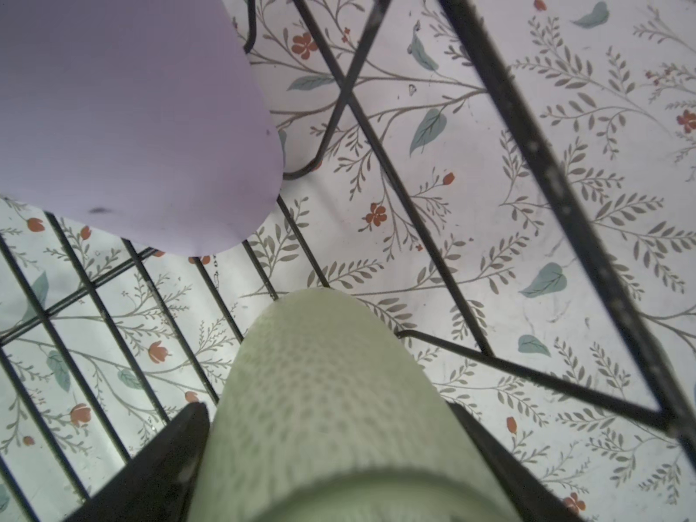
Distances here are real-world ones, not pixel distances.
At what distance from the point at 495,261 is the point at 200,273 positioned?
0.597 ft

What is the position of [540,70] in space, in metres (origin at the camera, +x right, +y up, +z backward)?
(0.124, 0.116, -0.198)

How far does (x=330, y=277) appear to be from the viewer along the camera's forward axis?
0.583 feet

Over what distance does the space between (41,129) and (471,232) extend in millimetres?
195

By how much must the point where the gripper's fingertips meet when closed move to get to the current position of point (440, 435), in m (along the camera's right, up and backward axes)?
(0.029, 0.011, 0.026)

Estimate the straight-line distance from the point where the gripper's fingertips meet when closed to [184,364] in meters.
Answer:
0.111

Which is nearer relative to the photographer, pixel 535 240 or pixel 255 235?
pixel 255 235

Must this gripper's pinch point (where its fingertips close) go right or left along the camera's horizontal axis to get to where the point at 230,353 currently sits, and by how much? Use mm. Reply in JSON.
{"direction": "left", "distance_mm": 61}

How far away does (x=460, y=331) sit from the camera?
0.624ft

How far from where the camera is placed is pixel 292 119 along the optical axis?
0.174 m

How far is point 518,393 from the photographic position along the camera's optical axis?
0.642 ft

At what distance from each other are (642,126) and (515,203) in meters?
0.103

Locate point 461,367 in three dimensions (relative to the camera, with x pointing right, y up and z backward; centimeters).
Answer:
(7.0, -6.2, -19.0)

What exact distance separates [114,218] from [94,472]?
0.558 ft

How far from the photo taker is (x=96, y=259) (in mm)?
156

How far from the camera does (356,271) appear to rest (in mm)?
180

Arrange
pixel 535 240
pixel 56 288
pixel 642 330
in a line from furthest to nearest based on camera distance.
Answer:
pixel 535 240, pixel 56 288, pixel 642 330

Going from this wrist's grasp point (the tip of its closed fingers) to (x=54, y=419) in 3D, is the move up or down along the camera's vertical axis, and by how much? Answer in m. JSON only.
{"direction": "down", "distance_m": 0.036}

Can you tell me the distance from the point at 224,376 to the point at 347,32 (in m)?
0.210

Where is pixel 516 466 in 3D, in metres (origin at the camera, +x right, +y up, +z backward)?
(0.039, -0.045, -0.072)

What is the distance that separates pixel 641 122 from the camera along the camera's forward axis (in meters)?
0.208

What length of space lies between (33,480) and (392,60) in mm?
311

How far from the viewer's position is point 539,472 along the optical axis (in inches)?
7.79

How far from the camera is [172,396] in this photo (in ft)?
0.535

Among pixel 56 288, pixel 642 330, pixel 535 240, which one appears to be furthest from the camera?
pixel 535 240

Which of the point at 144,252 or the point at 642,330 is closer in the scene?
the point at 642,330
